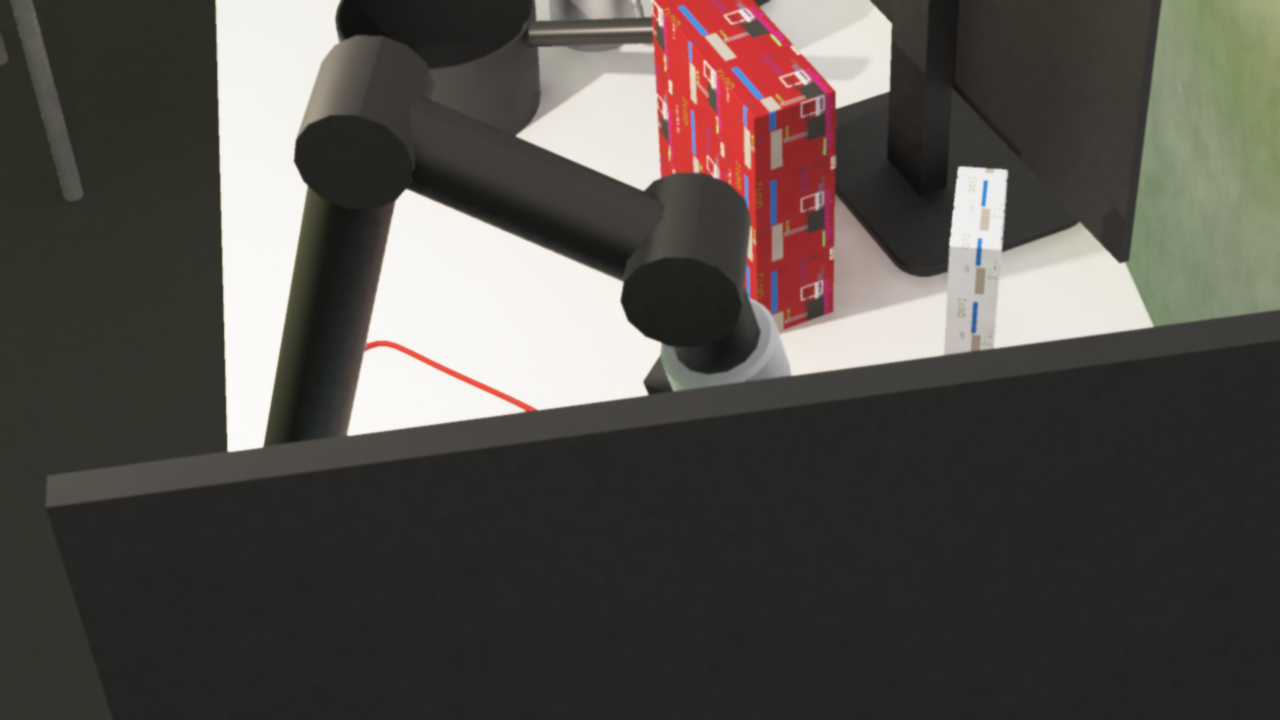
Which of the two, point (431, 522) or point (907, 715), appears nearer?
point (431, 522)

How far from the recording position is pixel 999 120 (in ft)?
5.978

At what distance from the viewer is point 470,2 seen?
2101 millimetres

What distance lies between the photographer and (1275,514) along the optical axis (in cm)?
118.7

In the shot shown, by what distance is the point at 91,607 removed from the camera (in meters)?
1.109

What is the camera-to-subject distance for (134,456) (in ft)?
10.002

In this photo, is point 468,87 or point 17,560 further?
point 17,560

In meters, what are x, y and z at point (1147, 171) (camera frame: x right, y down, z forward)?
(0.507, -0.188, 2.384)

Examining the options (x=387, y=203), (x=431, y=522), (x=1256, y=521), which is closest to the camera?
(x=431, y=522)

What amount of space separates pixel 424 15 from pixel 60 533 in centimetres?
110.8

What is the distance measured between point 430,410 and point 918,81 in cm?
46.1

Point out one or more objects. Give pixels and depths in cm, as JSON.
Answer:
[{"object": "monitor", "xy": [1029, 94], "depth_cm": 176.3}]

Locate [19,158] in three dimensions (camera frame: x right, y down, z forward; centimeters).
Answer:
(-91.4, -29.7, 351.1)

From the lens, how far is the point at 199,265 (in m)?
3.316

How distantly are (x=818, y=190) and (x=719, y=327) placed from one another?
521mm

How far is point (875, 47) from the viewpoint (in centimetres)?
210.6

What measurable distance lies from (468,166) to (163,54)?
2.537m

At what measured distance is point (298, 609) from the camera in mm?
1130
